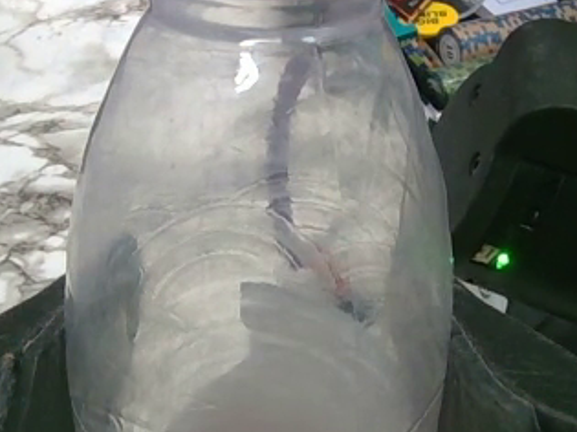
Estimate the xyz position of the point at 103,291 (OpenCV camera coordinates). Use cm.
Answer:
(-2.3, 1.0, 9.2)

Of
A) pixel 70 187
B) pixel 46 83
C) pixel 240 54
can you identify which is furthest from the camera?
pixel 46 83

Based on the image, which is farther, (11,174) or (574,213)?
(11,174)

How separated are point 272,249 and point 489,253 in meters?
0.10

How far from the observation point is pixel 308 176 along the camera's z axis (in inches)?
3.24

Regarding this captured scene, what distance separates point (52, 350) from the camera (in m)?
0.10

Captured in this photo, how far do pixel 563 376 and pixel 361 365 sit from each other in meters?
0.02

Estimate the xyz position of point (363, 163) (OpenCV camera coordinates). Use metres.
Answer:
(0.009, -0.006, 0.084)

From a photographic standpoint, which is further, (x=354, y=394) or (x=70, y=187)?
(x=70, y=187)

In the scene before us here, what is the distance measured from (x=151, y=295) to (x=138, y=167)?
15 mm

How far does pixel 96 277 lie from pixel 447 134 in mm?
127

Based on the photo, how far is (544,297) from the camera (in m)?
0.18

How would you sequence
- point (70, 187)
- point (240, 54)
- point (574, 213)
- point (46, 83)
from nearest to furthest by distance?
point (240, 54)
point (574, 213)
point (70, 187)
point (46, 83)

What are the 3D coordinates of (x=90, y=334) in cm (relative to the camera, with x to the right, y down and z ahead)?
(-2.6, 1.5, 9.5)

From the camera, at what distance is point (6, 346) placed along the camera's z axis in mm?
91

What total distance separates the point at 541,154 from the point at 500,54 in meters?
0.03

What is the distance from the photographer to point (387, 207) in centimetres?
8.8

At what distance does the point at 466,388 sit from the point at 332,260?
0.075 feet

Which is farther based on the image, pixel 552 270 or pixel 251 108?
pixel 552 270

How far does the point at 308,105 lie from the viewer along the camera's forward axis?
0.08m

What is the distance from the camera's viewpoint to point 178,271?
85mm

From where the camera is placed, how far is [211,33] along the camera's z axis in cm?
7.8

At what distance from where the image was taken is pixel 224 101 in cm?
8.0
